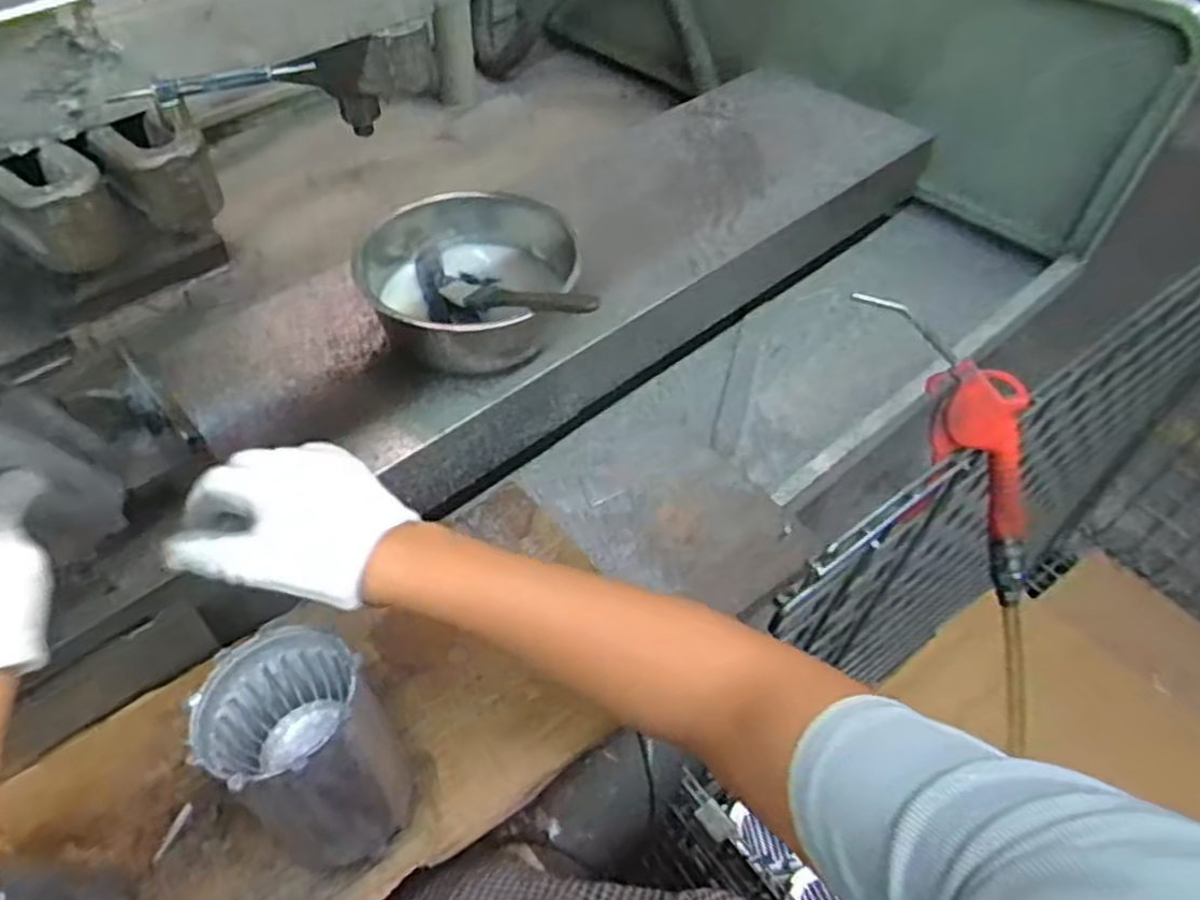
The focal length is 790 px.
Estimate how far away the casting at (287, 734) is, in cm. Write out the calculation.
Endpoints: (218, 656), (402, 829)
Real size ≈ 14.9 cm
Size in the image = √((402 − 218)² + (829 − 656)²) = 253 px
Distance = focal length × real size / size in the image = 790 × 14.9 / 253 = 46.5 cm
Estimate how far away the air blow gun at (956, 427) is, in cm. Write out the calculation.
Endpoints: (863, 292), (1016, 606)
Real size ≈ 26.0 cm
Size in the image = √((1016 − 863)² + (606 − 292)²) = 349 px
Distance = focal length × real size / size in the image = 790 × 26.0 / 349 = 58.9 cm
